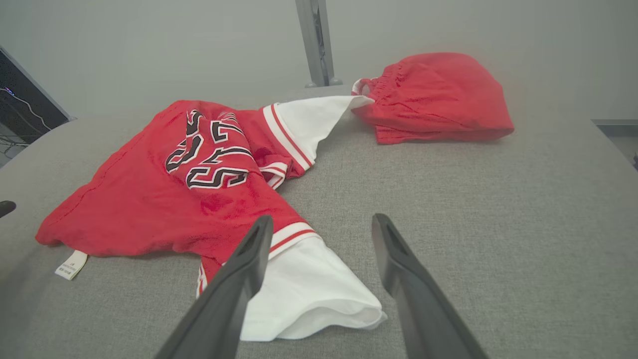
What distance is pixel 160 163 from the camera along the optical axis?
12.75 inches

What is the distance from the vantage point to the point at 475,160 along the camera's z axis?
25.8 cm

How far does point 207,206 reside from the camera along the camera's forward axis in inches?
9.10

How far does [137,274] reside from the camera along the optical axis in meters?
0.24

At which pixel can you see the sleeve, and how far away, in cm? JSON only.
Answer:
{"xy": [303, 294], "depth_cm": 18.3}

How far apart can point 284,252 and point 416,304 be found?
0.14 m

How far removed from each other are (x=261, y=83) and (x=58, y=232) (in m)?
0.62

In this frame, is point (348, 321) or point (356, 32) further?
point (356, 32)

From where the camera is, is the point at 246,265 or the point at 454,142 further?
the point at 454,142

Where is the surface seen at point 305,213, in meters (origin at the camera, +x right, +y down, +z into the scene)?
(-0.013, 0.014, 0.245)

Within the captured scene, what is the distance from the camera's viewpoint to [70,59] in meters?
0.74

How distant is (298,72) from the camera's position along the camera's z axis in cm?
70.1

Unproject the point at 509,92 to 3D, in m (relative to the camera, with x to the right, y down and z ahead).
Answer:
(0.272, -0.150, 0.340)

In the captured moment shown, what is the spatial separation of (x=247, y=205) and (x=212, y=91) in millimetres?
709

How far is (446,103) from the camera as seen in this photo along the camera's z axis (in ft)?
0.88

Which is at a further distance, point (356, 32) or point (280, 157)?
point (356, 32)

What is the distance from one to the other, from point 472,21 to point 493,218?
1.928ft

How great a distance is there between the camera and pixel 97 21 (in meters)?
0.64
